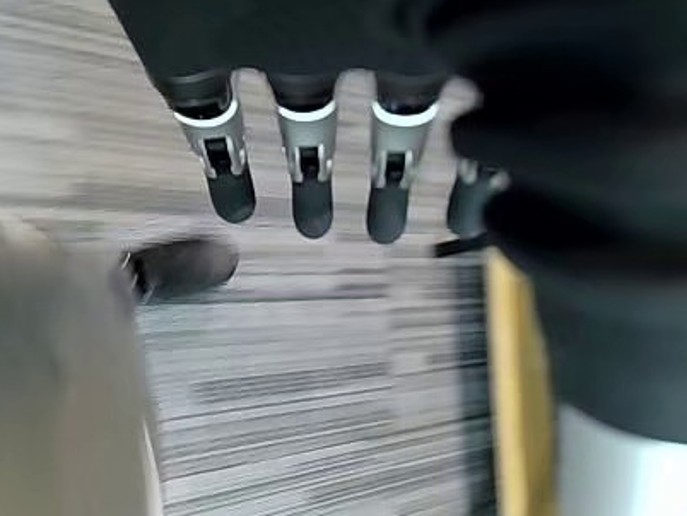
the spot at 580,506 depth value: 3.4 in.
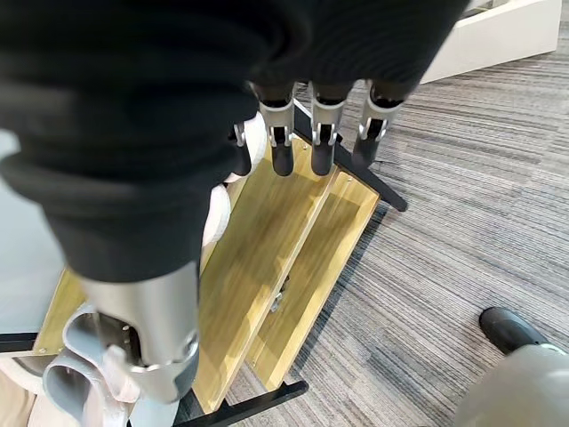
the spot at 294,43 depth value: 2.2 in.
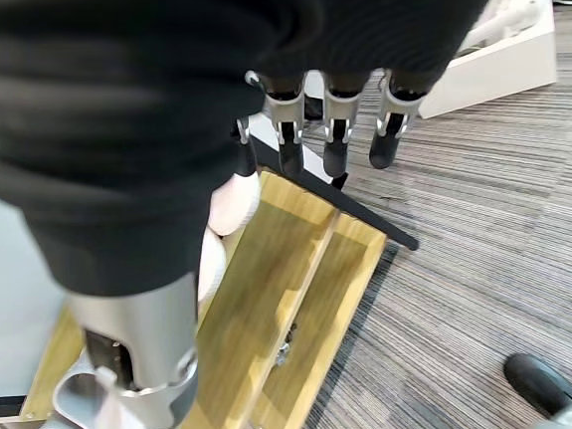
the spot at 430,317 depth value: 24.5 in.
